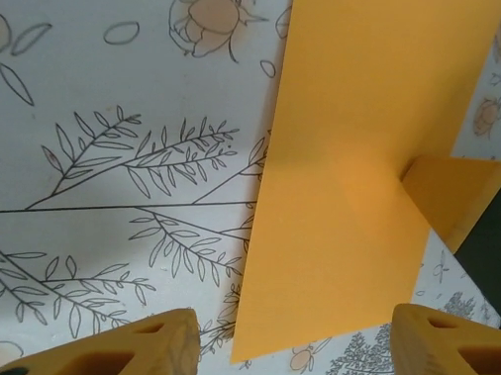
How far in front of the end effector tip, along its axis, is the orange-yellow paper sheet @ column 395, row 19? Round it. approx. 0.07 m
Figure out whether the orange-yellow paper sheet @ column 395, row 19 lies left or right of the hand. right
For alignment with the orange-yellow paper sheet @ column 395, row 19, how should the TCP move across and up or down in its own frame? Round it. 0.03 m to the right / 0.06 m up
